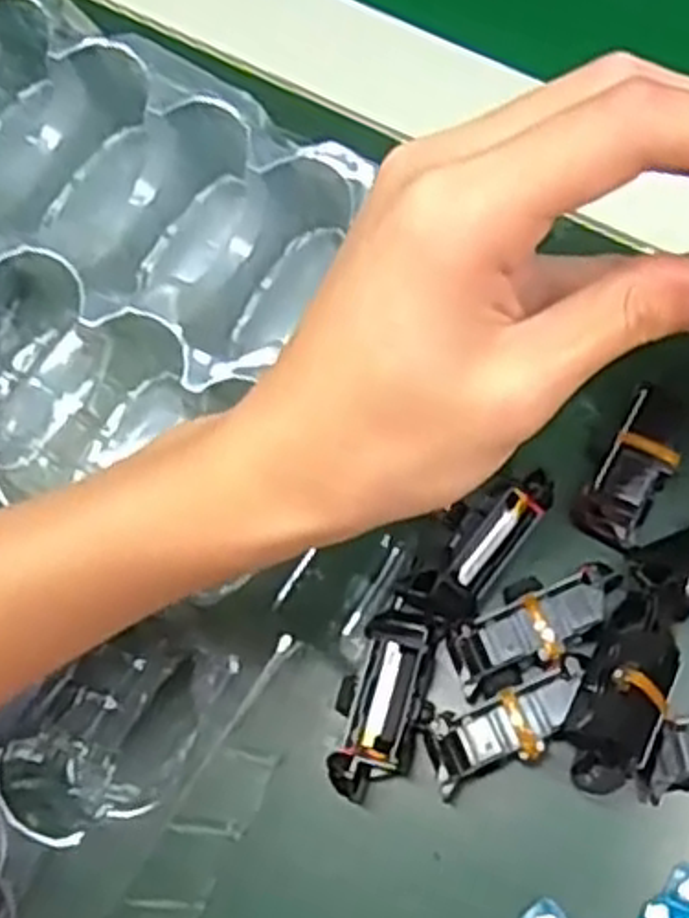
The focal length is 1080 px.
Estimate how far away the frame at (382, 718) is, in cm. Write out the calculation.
Edge pixels: (402, 611), (356, 802)
Real size ≈ 5.7 cm
Size in the image = √((402 - 356)² + (802 - 611)²) = 196 px
Depth = focal length · real size / size in the image = 1080 · 5.7 / 196 = 31.4 cm
